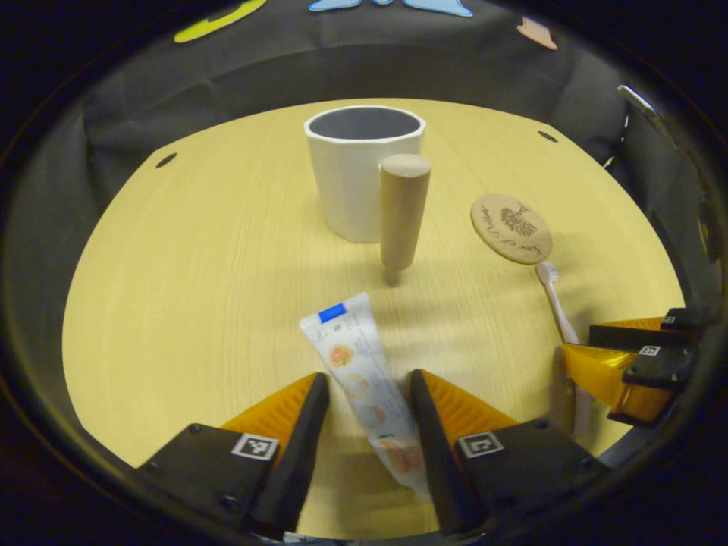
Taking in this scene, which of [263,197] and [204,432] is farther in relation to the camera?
[263,197]

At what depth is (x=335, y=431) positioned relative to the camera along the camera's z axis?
130mm

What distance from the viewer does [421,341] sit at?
0.536 feet

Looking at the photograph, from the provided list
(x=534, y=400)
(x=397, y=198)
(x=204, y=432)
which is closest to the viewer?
(x=204, y=432)

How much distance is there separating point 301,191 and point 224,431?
249 mm

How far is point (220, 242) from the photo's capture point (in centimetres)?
21.3

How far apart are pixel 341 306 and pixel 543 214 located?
265mm

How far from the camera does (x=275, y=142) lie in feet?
1.029

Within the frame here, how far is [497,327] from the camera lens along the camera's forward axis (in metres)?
0.166

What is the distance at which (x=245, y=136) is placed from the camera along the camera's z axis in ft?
1.115

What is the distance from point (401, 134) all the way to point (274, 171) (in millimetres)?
181

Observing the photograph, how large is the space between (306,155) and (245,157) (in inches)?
4.15

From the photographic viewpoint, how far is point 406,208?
0.373 feet

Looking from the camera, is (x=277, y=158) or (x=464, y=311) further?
(x=277, y=158)

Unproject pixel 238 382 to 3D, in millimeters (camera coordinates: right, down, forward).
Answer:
(-94, 92, 147)

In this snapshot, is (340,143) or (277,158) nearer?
(340,143)

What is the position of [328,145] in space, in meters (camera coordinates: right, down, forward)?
(-0.021, -0.087, 0.126)

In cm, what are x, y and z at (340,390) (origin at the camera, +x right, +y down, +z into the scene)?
(-1.6, 9.0, 14.5)

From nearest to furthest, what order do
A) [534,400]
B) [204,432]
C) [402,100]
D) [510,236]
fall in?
[204,432]
[534,400]
[510,236]
[402,100]

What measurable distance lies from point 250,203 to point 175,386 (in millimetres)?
224

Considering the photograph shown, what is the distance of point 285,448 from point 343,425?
7.9 cm

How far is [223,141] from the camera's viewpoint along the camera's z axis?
0.342 m

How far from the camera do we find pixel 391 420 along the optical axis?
125 millimetres
